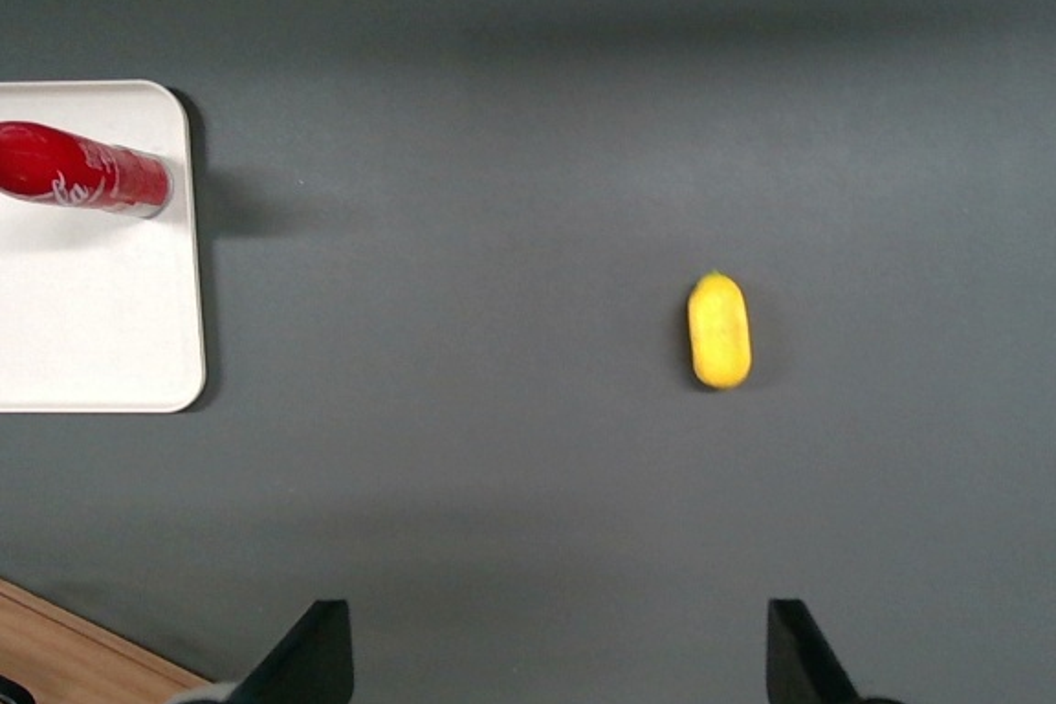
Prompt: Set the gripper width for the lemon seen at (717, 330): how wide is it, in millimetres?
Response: 47 mm

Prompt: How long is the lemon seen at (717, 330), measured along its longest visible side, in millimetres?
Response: 90 mm

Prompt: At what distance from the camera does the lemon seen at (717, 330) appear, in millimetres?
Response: 531 mm

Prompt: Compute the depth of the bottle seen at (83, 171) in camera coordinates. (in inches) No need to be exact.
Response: 18 in

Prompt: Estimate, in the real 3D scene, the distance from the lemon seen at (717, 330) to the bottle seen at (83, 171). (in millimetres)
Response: 452 mm

